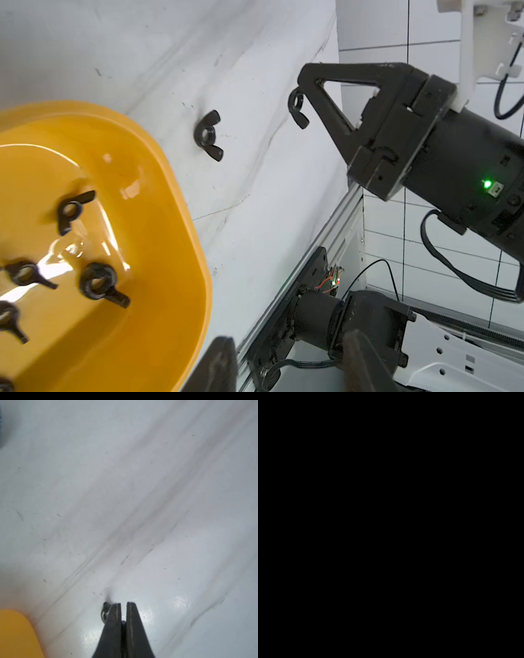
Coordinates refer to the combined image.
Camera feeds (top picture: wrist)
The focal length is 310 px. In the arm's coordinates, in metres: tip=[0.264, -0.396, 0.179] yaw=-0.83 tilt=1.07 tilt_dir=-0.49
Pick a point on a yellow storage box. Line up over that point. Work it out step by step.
Yellow storage box: at (193, 256)
Where the gripper would land: (42, 246)
Error right in the image ≈ 0.049 m
Error up in the image ≈ -0.012 m
Image right, in the arm's axes = (cos(yaw), sin(yaw)) = (cos(-0.83), sin(-0.83)) = (0.675, -0.738)
Image up, in the arm's axes = (-sin(yaw), cos(yaw)) = (0.738, 0.675)
Move = error right · image right + error up · image up = 0.049 · (0.675, -0.738) + (-0.012) · (0.738, 0.675) = (0.024, -0.044) m
Target = tip + move = (0.264, -0.396) + (0.024, -0.044) = (0.288, -0.440) m
Length of the move = √(0.024² + (-0.044)²) = 0.050 m
Lined up before the move (within 0.02 m)? 0.050 ≥ 0.02, so no
